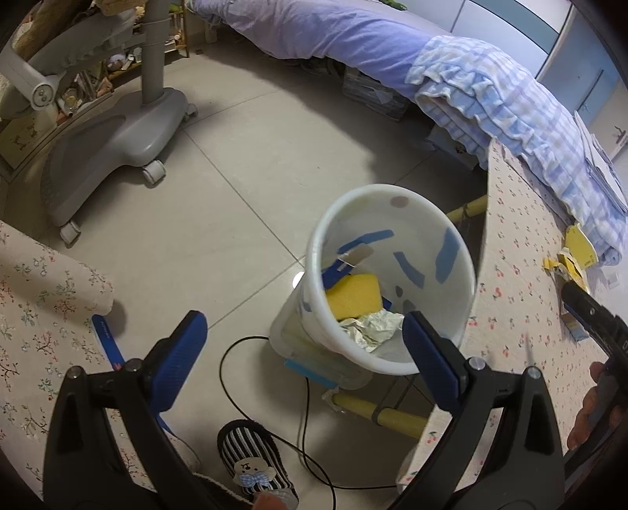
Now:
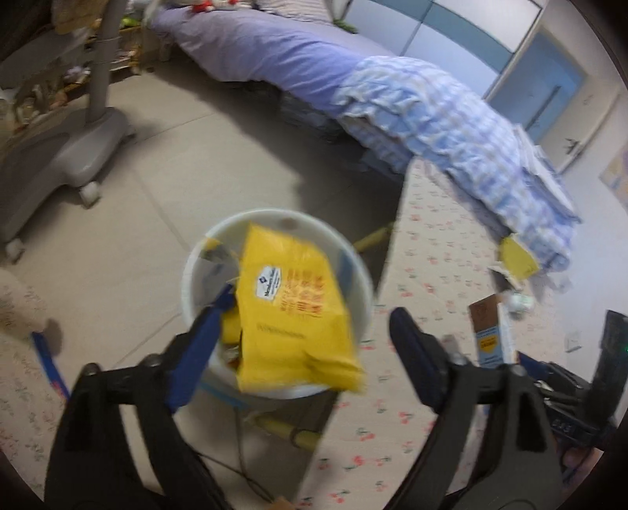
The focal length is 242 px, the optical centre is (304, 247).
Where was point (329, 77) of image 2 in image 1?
[397, 55]
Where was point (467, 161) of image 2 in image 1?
[537, 147]
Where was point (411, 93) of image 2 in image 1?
[483, 76]
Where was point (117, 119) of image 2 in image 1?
[176, 98]
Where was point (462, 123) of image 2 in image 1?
[531, 109]
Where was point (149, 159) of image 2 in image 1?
[215, 136]
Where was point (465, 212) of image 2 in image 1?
[537, 198]
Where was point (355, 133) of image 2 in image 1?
[428, 113]
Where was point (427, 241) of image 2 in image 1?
[511, 224]
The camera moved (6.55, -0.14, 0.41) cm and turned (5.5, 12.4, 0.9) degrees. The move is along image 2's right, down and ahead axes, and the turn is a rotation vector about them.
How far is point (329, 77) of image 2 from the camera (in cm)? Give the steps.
Match in image 1: (397, 55)
Lens distortion: too large to triangulate
Depth ≈ 53.3 cm
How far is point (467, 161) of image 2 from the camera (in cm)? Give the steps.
Match in image 1: (537, 147)
Lens distortion: too large to triangulate
Depth ≈ 38.0 cm
